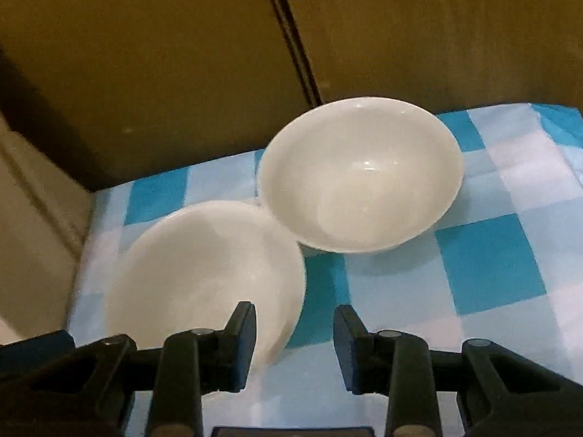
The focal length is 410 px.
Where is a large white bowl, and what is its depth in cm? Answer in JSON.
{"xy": [359, 174], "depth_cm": 26.7}
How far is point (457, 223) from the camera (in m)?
0.234
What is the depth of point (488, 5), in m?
0.219
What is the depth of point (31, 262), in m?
0.244
